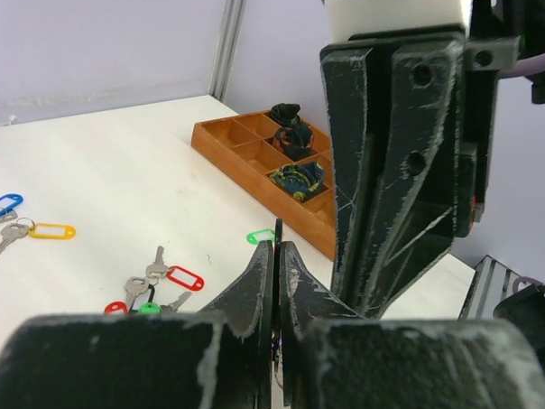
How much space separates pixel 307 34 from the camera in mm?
737

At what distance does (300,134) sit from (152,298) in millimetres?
412

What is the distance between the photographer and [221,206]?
560mm

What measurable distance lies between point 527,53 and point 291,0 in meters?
0.66

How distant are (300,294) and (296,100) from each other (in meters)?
0.76

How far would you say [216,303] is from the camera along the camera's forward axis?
85 millimetres

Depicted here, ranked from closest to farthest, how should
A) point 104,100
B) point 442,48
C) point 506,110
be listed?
1. point 442,48
2. point 506,110
3. point 104,100

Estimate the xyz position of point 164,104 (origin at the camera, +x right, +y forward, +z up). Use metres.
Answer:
(-0.233, 0.768, 0.217)

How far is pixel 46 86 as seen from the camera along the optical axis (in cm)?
60.0

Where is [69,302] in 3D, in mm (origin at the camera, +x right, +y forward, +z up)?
(-211, 370, -101)

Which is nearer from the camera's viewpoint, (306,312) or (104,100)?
(306,312)

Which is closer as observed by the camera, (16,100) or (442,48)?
(442,48)

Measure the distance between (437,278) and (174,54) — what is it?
0.69 meters

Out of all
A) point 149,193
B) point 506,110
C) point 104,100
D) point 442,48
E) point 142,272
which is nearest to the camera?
point 442,48

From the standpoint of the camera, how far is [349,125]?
14.7 centimetres

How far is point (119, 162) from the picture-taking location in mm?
570

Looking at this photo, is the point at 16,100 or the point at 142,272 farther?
the point at 16,100

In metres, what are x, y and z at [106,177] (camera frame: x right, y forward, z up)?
(-0.249, 0.534, 0.041)

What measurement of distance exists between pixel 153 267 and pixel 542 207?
2.086 ft

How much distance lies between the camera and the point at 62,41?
1.899 ft

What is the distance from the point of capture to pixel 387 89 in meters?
0.14

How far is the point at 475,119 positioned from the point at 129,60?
0.70 metres

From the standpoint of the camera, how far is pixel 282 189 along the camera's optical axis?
56.0 cm
